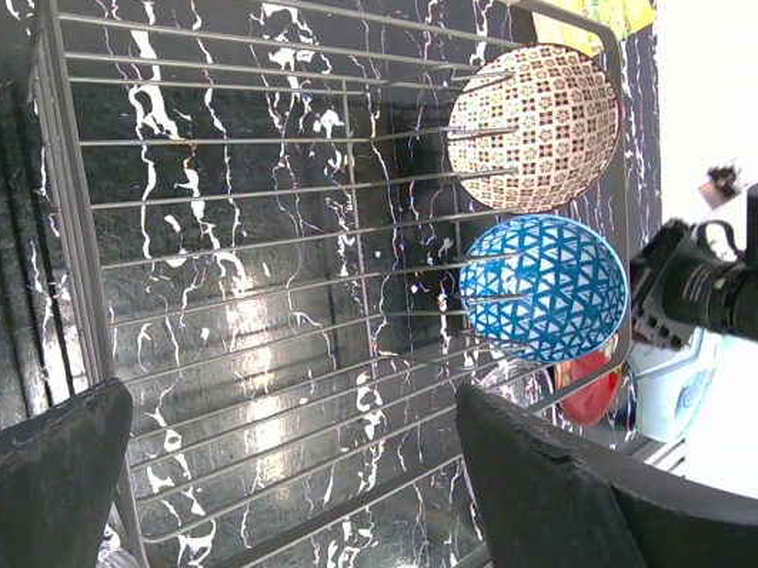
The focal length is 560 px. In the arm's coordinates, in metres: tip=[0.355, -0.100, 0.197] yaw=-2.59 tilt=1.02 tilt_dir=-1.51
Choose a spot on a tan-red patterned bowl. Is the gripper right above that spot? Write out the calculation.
Tan-red patterned bowl: pixel (560, 103)
Where the gripper would land: (88, 353)
Offset right in the image ≈ 0.282 m
Offset up in the image ≈ 0.169 m
Image right, in the arm's axes = (cos(yaw), sin(yaw)) = (cos(-2.59), sin(-2.59)) = (-0.852, -0.524)
Image up, in the arm's axes = (-sin(yaw), cos(yaw)) = (0.524, -0.852)
Move = offset right × image right + offset up × image up = 0.282 × (-0.852, -0.524) + 0.169 × (0.524, -0.852) = (-0.152, -0.292) m
New position = tip + move = (0.355, -0.100) + (-0.152, -0.292) = (0.203, -0.392) m
Distance to move = √((-0.152)² + (-0.292)²) = 0.329 m
Lined up (within 0.02 m)? 0.329 ≥ 0.02, so no
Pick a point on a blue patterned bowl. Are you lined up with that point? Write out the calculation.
Blue patterned bowl: pixel (566, 270)
Where the gripper would land: (88, 353)
Offset right in the image ≈ 0.301 m
Offset up in the image ≈ 0.056 m
Image right, in the arm's axes = (cos(yaw), sin(yaw)) = (cos(-2.59), sin(-2.59)) = (-0.852, -0.524)
Image up, in the arm's axes = (-sin(yaw), cos(yaw)) = (0.524, -0.852)
Move = offset right × image right + offset up × image up = 0.301 × (-0.852, -0.524) + 0.056 × (0.524, -0.852) = (-0.227, -0.205) m
New position = tip + move = (0.355, -0.100) + (-0.227, -0.205) = (0.128, -0.305) m
Distance to move = √((-0.227)² + (-0.205)²) = 0.306 m
Lined up (within 0.02 m)? 0.306 ≥ 0.02, so no
